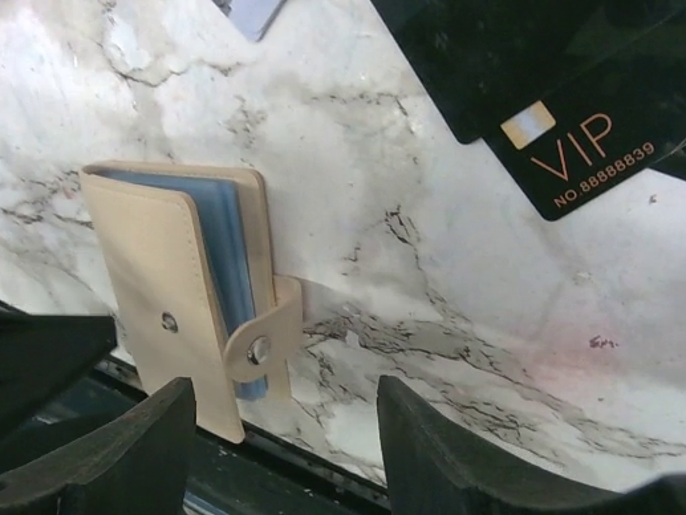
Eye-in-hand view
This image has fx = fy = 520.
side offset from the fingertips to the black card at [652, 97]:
right by 8.6 centimeters
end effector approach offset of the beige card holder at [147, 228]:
5.9 centimeters
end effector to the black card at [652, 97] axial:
3.3 centimeters
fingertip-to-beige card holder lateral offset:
left by 4.8 centimeters
